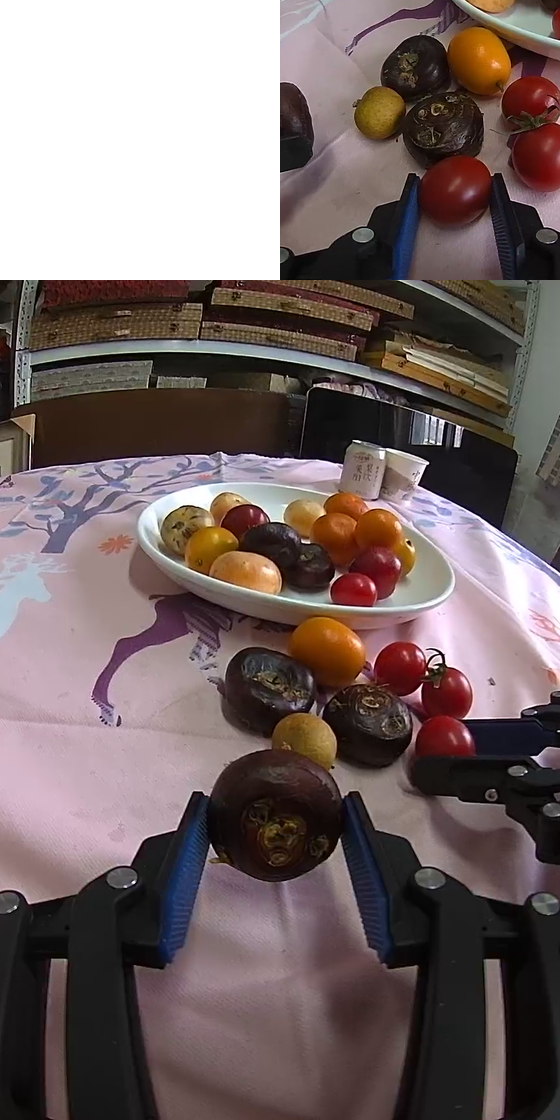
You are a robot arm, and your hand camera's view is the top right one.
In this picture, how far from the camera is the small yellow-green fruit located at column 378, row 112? about 14.6 cm
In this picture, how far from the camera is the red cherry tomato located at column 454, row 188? about 10.5 cm
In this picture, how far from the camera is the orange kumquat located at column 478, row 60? about 15.0 cm
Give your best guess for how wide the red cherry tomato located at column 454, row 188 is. about 2.8 cm
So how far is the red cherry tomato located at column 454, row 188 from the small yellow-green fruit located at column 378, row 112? about 6.4 cm
